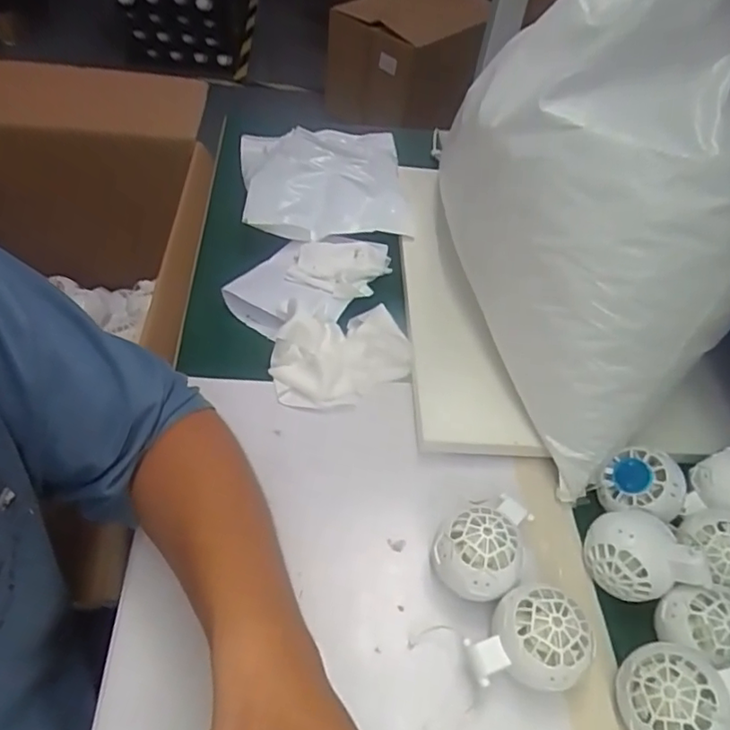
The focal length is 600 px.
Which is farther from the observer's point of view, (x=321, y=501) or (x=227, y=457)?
(x=321, y=501)

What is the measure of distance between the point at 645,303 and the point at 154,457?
342 millimetres

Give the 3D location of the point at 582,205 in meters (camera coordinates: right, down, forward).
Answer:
(0.149, -0.109, 0.411)

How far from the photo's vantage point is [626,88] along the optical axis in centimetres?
39.0

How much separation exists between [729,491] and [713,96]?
0.281 metres

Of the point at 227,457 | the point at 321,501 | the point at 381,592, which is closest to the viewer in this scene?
the point at 227,457

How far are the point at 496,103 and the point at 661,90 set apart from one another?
4.28 inches

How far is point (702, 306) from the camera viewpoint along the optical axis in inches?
15.93

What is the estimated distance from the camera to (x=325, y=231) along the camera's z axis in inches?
25.36

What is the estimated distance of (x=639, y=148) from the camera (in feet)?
1.272

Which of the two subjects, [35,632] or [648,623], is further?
[648,623]

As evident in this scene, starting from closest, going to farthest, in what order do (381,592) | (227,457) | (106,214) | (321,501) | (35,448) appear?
(35,448) → (227,457) → (381,592) → (321,501) → (106,214)

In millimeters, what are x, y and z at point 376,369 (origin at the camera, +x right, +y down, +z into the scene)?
(10, 5, 552)

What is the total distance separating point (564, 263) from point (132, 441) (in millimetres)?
314

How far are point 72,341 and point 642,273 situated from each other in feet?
1.191

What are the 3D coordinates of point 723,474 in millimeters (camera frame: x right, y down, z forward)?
(274, 84, 460)

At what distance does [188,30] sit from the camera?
2.400 m

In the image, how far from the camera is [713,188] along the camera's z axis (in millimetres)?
380

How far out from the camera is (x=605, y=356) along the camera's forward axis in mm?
435

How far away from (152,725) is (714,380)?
583 millimetres

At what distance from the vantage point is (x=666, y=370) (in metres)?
0.435

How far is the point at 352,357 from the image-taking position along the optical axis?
1.807ft
